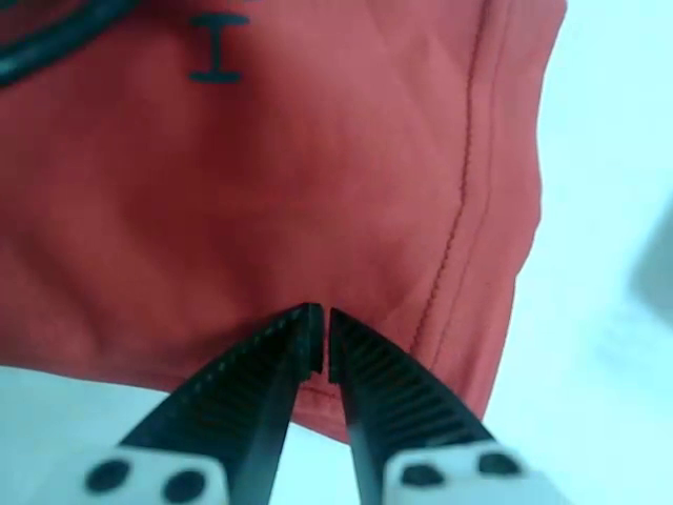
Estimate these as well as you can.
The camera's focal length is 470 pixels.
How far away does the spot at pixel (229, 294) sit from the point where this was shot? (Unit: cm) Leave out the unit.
13.2

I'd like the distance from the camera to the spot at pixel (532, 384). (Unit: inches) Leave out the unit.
6.1

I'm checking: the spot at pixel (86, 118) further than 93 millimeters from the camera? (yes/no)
yes

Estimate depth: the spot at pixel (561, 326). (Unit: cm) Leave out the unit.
15.4

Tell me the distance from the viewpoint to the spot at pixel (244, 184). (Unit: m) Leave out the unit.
0.126

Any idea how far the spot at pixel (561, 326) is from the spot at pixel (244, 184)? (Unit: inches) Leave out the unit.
4.3

